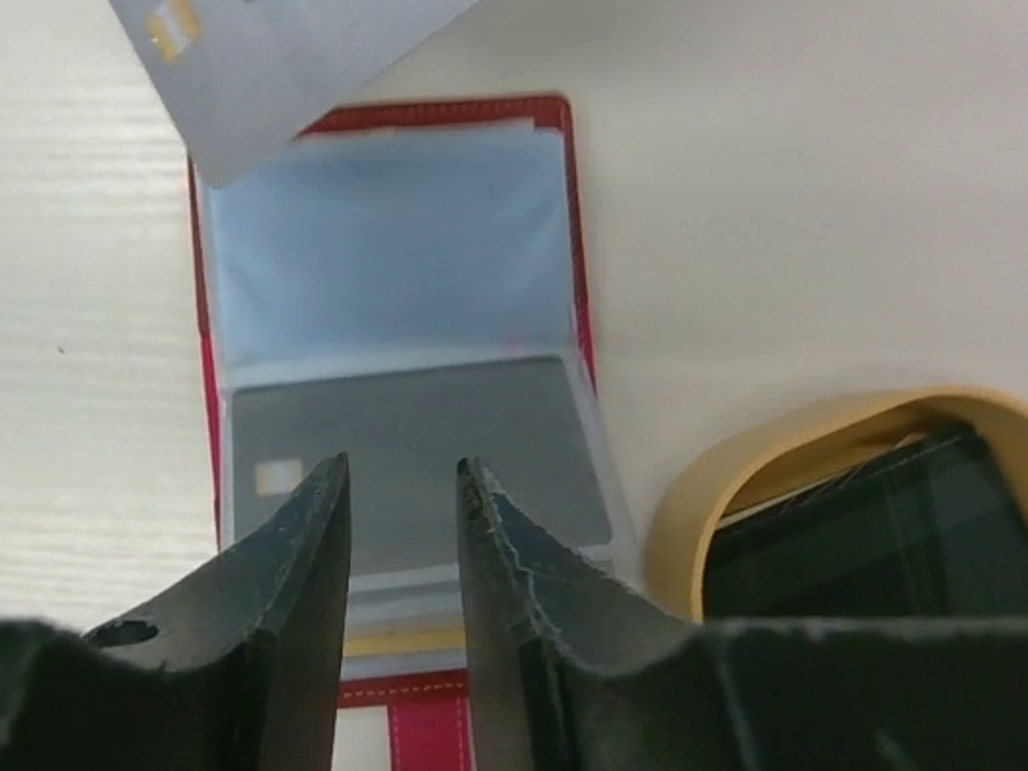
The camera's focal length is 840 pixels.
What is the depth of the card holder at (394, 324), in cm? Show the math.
True span ≈ 14.6 cm
Edges: (362, 107), (446, 666)
Apparent span = √((446 - 362)² + (666 - 107)²) = 565 px
Depth = focal length × true span / apparent span = 840 × 14.6 / 565 = 21.7 cm
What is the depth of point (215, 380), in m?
0.224
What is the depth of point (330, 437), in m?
0.207
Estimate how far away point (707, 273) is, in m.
0.234
